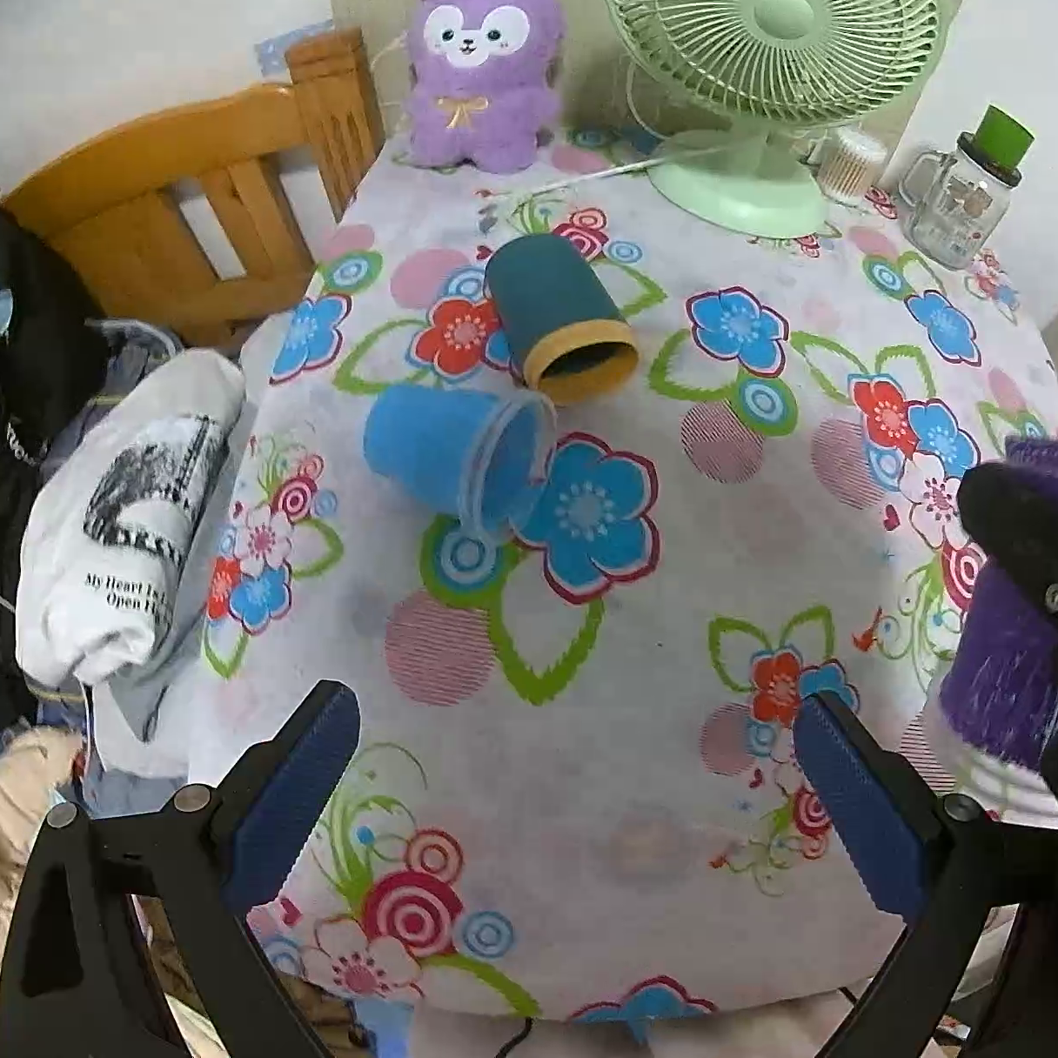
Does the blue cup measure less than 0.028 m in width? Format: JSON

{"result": false}

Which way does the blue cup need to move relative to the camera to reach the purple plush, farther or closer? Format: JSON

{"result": "farther"}

